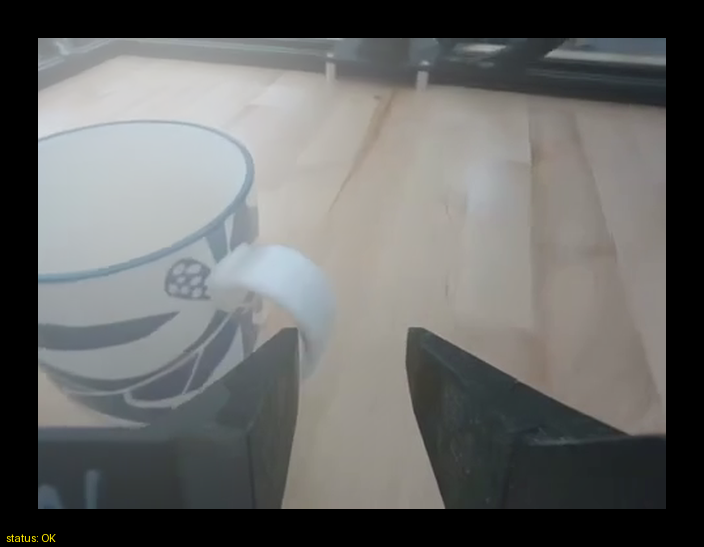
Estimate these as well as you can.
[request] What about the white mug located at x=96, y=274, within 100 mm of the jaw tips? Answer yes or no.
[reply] Yes
